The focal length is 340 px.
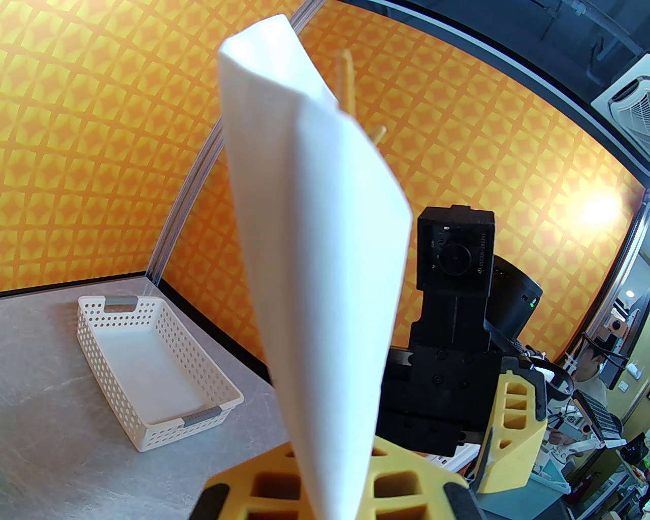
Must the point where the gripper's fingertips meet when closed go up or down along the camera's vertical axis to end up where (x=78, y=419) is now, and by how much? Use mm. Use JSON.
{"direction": "down", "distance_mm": 175}

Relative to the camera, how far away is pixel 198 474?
0.42 meters

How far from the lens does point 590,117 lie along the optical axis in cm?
155.7

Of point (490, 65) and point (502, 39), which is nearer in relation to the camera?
point (490, 65)

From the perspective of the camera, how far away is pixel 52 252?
20.72 inches

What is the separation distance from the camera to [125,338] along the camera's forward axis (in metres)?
0.57

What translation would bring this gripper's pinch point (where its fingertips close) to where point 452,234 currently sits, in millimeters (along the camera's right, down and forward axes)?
(70, -64, 74)

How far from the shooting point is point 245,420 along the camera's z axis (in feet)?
1.95

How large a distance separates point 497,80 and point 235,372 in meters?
0.90

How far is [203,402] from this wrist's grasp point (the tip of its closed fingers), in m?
0.56

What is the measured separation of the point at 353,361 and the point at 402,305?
0.70m

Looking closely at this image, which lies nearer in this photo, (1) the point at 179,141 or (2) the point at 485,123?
(2) the point at 485,123

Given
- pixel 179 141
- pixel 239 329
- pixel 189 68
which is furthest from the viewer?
pixel 239 329

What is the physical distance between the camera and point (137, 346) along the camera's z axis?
1.912 ft

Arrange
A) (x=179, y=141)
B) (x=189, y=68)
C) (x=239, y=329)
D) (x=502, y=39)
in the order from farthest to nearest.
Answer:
(x=502, y=39), (x=239, y=329), (x=179, y=141), (x=189, y=68)

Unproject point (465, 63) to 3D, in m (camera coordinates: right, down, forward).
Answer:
(0.327, -0.485, 0.632)

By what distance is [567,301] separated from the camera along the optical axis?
612 mm

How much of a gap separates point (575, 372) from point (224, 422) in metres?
0.75

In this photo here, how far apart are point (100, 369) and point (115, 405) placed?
0.214ft

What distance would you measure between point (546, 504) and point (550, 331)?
19.22 inches

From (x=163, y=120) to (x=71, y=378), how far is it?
54.9cm

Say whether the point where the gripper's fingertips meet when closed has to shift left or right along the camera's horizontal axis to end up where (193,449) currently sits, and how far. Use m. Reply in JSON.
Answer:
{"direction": "left", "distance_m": 0.209}

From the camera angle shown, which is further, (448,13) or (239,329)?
(448,13)

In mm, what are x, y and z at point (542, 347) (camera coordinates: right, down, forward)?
(487, 174, 637)

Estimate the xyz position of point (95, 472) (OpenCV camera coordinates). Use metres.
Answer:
(-0.310, 0.270, 0.304)

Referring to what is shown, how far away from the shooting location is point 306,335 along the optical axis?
1.68 inches

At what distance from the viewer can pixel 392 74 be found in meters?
0.68
